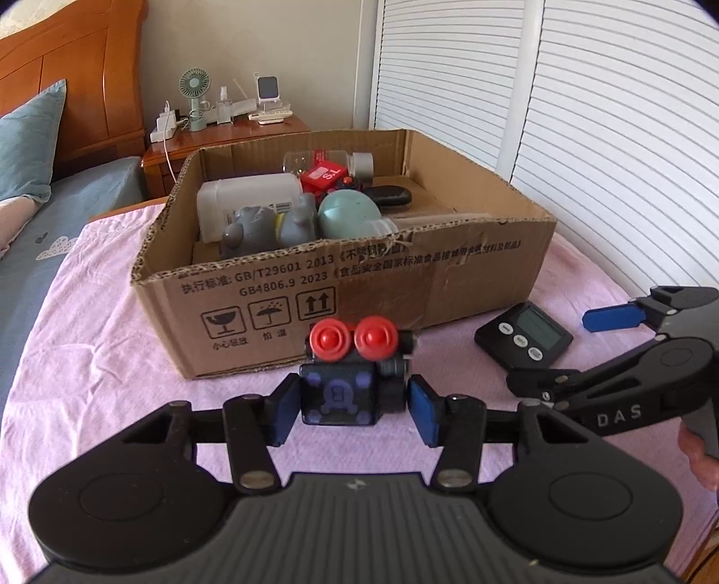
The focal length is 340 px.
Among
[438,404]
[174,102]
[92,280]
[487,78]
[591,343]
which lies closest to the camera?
[438,404]

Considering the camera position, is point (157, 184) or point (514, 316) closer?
point (514, 316)

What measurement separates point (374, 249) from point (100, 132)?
106.9 cm

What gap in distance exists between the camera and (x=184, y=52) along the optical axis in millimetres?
785

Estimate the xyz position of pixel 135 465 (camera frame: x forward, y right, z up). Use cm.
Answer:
(5.5, -4.8, -3.6)

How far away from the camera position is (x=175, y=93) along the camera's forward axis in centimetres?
86.3

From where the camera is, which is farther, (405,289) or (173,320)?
(405,289)

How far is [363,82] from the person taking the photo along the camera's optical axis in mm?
1098

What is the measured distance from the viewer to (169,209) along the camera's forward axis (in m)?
0.194

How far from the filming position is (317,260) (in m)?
0.151

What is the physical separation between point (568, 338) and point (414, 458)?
0.146 metres

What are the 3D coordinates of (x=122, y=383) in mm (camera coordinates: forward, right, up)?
(171, -148, -52)

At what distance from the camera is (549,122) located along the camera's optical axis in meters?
0.466

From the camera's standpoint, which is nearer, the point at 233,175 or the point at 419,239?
the point at 419,239

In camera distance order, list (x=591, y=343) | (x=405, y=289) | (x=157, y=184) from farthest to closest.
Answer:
(x=157, y=184), (x=591, y=343), (x=405, y=289)

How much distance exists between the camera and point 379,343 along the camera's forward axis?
138 mm

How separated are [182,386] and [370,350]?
0.120 m

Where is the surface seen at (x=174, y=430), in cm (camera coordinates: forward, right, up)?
(7.6, -4.8, -3.4)

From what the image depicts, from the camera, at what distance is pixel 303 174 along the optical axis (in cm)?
30.0

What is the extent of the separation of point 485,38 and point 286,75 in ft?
2.466

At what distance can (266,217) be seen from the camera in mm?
206

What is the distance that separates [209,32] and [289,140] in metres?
0.962

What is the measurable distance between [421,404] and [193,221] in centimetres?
23.9
